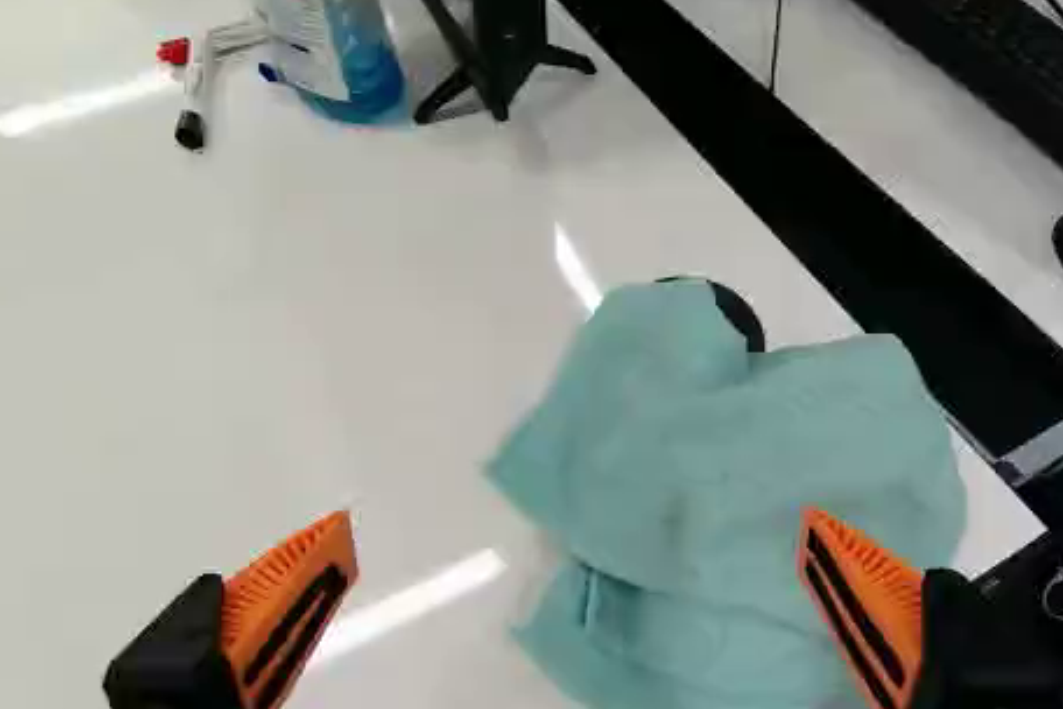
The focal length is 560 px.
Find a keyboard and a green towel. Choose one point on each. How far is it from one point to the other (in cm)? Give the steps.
Keyboard: pixel (1043, 78), depth ≈ 40.9 cm
Green towel: pixel (674, 451), depth ≈ 25.4 cm
Offset in the image plane ≈ 40.7 cm
Depth offset = 40.9 - 25.4 = 15.5 cm
Distance = sqrt(offset in the image plane^2 + depth offset^2) = sqrt(40.7^2 + 15.5^2) = 43.6 cm
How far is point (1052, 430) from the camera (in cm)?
33.6
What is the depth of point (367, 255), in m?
0.371
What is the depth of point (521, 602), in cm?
26.6
